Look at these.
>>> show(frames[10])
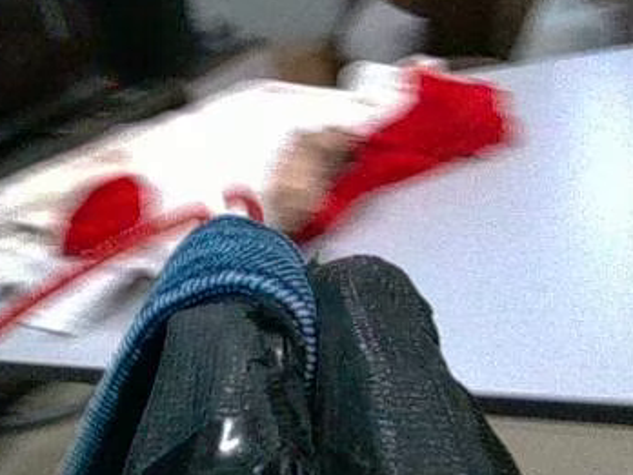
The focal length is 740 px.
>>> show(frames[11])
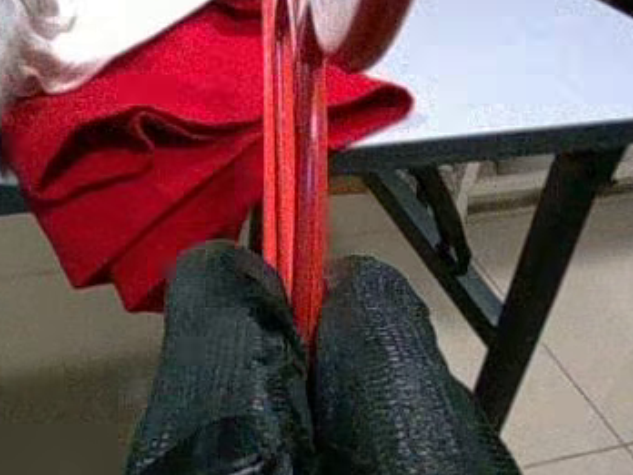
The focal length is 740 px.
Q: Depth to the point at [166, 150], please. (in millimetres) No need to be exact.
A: Somewhere near 295 mm.
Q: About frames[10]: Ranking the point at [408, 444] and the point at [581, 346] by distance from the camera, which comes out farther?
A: That would be the point at [581, 346].
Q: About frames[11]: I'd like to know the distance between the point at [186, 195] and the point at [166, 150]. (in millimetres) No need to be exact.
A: That's roughly 21 mm.
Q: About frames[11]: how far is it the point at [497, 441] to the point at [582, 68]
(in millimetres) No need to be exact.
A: roughly 407 mm
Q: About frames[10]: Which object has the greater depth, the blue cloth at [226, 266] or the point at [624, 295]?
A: It's the point at [624, 295].
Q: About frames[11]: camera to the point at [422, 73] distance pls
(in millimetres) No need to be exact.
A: Somewhere near 403 mm.
